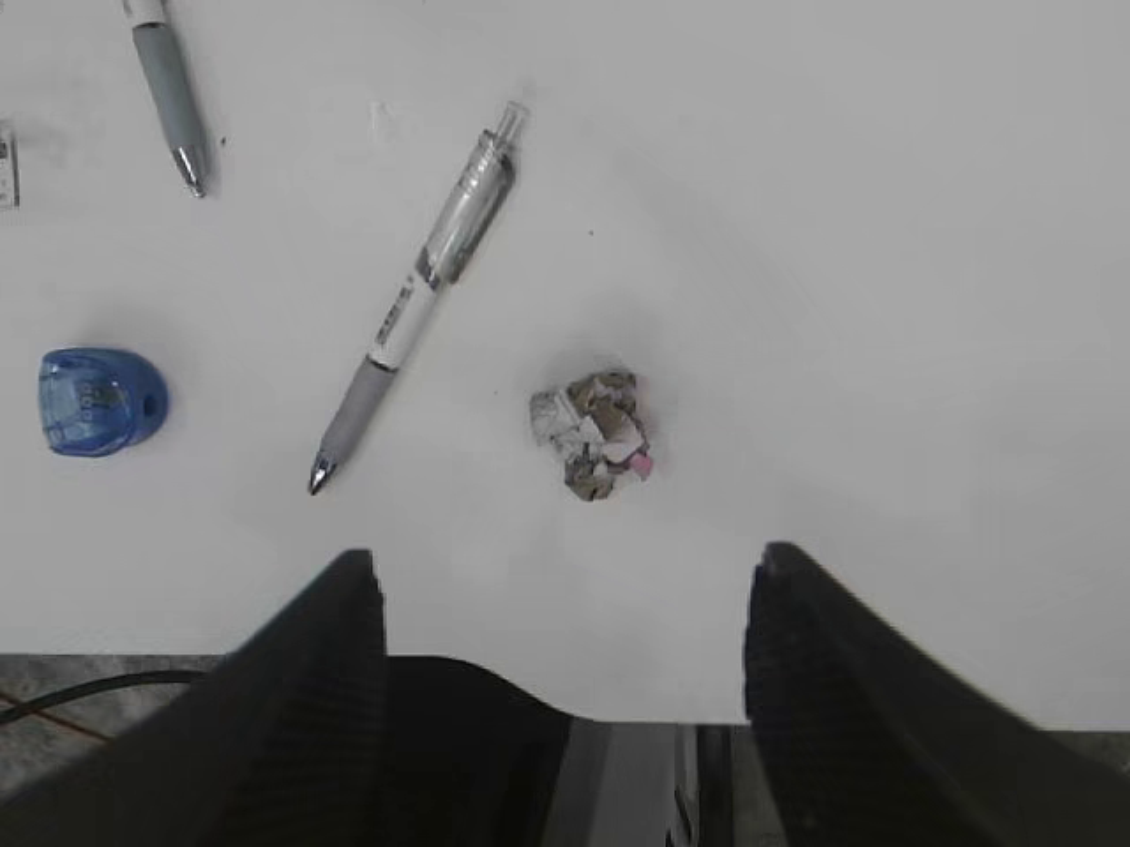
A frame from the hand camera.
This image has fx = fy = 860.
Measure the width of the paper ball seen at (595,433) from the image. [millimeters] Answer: about 30 millimeters
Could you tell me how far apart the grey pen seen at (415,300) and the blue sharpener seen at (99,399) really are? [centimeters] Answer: about 11.7 centimeters
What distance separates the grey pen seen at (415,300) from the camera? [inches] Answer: about 11.2 inches
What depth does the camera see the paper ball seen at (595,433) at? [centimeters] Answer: about 26.5 centimeters
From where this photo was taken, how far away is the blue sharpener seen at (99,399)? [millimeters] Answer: about 302 millimeters
